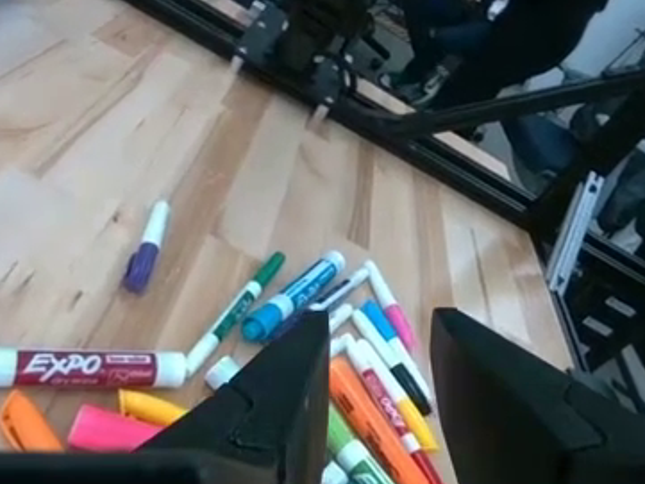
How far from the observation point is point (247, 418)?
6.5cm

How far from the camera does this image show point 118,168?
0.418 metres

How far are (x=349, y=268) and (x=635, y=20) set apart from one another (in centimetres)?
510.7

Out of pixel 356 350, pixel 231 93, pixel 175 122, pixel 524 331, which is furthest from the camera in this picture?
pixel 231 93

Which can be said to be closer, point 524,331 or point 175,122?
point 175,122

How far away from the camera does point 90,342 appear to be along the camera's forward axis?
1.002 feet

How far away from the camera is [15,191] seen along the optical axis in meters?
0.354

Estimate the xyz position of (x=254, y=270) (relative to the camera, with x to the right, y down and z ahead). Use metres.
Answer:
(-0.048, 0.020, 0.414)

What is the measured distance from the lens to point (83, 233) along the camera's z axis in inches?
14.08

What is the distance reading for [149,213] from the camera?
40.0 cm

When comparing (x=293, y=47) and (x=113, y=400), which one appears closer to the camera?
(x=113, y=400)

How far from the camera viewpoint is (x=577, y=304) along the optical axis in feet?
2.566

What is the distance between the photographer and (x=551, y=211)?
713 mm

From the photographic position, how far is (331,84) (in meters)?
0.671

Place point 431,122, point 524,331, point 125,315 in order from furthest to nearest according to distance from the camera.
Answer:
point 431,122 > point 524,331 > point 125,315

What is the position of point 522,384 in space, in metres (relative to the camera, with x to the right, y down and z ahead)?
(0.026, 0.018, 0.073)

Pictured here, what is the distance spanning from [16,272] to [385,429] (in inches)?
8.95

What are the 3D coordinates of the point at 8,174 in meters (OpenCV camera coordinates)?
(-0.195, -0.042, 0.360)

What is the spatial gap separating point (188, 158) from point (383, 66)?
3.393 meters

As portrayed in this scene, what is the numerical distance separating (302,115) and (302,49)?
7.2 centimetres

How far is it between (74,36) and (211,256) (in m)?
0.269

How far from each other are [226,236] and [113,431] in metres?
0.187

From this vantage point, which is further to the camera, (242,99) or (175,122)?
(242,99)
